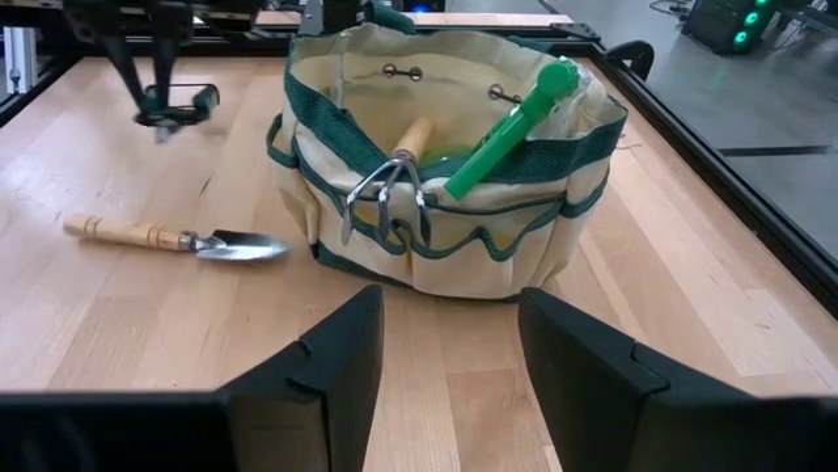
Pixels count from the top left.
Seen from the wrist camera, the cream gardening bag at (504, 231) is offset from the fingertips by 36 mm to the right.
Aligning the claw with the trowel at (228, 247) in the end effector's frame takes 153 mm to the left and 63 mm down.
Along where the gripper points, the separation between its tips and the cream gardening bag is 120 mm.
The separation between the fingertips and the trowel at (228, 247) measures 258 mm.
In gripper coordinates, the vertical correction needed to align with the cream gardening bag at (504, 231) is 22 mm down.
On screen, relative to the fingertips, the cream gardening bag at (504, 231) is higher.
